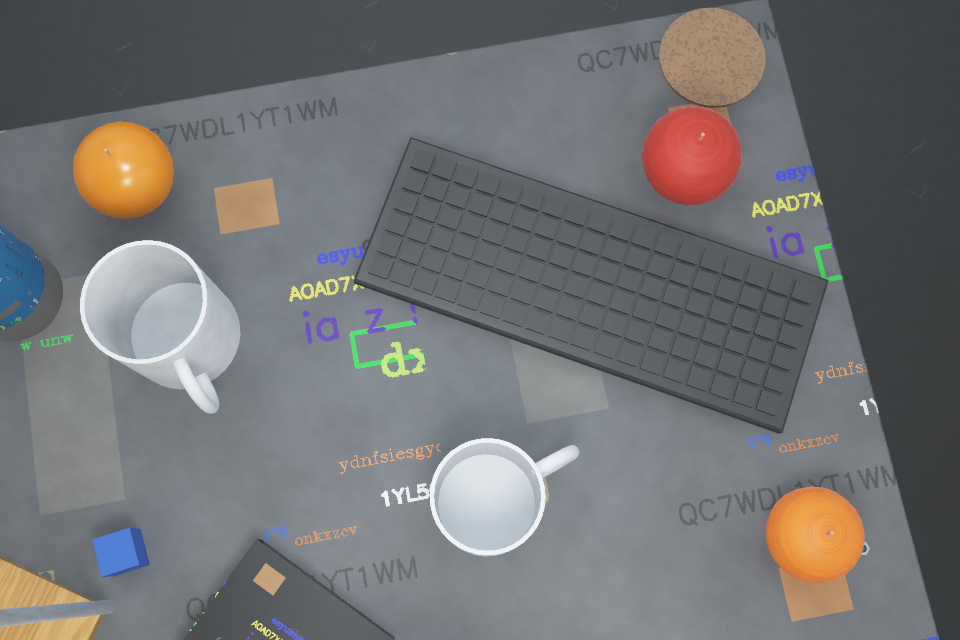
- How far is the mug at (x=491, y=494) from where the picture was taken? Use centimetres. Just the number.
= 86.9
- The keyboard at (x=594, y=284) is it farther from camera than the point at (x=169, y=93)?
= No
- Next: the point at (x=898, y=147) or the point at (x=140, y=319), which is closer to the camera?
= point at (x=140, y=319)
- For this image, determine the depth of the point at (x=365, y=620). Use centimetres. Just the number.
= 83.1
- From where this photo was taken, how far away is the point at (x=291, y=596)? Use centimetres. Just the number.
= 83.4
- Please give distance of the mug at (x=491, y=494) from the point at (x=169, y=93). Use centimetres. Just the number.
= 108.6
